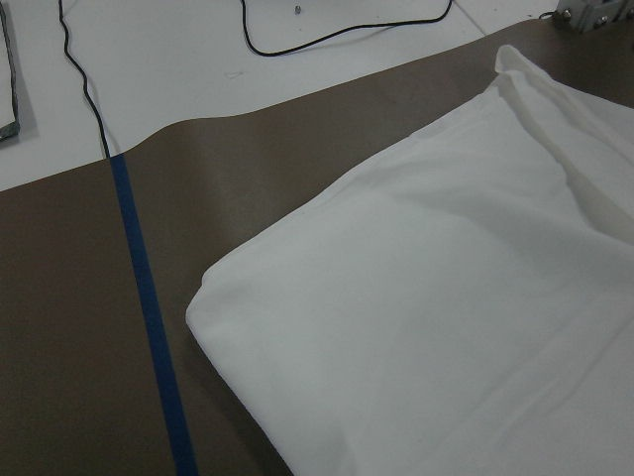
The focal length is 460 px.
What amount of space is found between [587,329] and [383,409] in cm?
12.0

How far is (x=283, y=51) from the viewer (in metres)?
0.537

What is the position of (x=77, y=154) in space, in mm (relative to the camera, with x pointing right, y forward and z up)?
(-246, 472, 89)

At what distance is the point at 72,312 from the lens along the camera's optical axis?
0.886 feet

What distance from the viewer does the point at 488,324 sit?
253 mm

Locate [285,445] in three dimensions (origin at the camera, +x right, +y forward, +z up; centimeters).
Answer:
(-1.6, 22.8, -10.1)

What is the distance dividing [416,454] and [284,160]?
0.655 ft

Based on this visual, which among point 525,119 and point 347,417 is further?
point 525,119

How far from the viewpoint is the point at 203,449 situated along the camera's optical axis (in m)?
0.230

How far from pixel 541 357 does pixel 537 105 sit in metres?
0.183

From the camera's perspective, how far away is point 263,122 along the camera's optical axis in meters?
0.338

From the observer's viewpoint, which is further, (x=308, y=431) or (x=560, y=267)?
(x=560, y=267)

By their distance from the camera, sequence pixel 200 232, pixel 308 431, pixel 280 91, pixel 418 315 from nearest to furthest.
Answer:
pixel 308 431 → pixel 418 315 → pixel 200 232 → pixel 280 91

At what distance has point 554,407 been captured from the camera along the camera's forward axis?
230 millimetres

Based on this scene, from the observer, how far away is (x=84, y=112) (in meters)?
0.501

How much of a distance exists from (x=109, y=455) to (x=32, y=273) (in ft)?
0.413

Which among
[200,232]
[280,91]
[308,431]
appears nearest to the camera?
[308,431]

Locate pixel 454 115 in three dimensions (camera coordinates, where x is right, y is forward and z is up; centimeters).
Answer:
(9.8, 33.0, 8.9)

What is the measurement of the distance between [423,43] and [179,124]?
0.334 metres

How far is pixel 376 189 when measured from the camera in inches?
11.94

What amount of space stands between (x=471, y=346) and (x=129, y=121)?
1.367 feet

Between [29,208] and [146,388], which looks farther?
[29,208]

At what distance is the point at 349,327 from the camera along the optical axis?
257 mm
